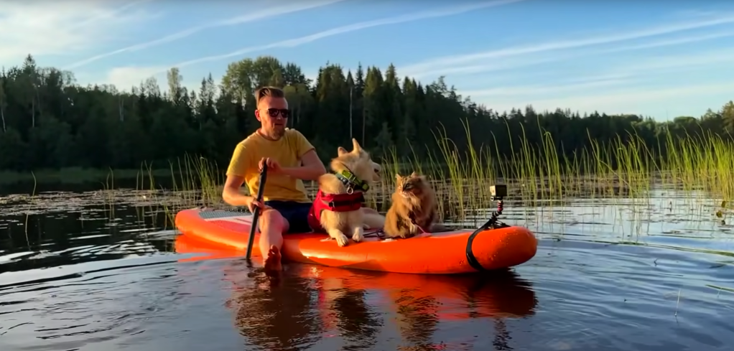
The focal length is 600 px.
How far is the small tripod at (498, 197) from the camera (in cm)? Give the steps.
Opposite edges: (499, 184), (491, 227)
Actual size ≈ 33.4 cm
Apparent size = √((499 − 491)² + (227 − 184)²) = 44 px
Distance from the camera = focal length × actual size / apparent size = 600 × 33.4 / 44 = 455.5 cm
